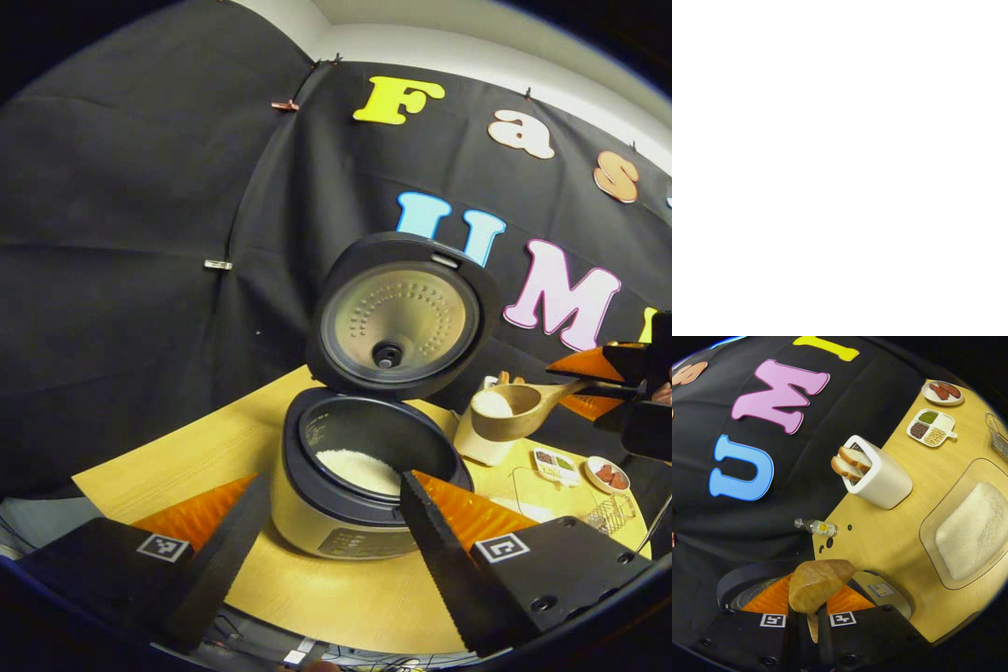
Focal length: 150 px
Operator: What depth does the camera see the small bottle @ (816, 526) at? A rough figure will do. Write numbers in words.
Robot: Sixty centimetres
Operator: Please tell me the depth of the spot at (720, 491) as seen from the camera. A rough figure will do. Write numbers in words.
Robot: Forty-eight centimetres
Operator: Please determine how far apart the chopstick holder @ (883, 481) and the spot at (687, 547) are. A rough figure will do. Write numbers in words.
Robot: One hundred twenty-four centimetres
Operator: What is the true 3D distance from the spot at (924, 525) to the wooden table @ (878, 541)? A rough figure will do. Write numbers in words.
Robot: Seventeen centimetres
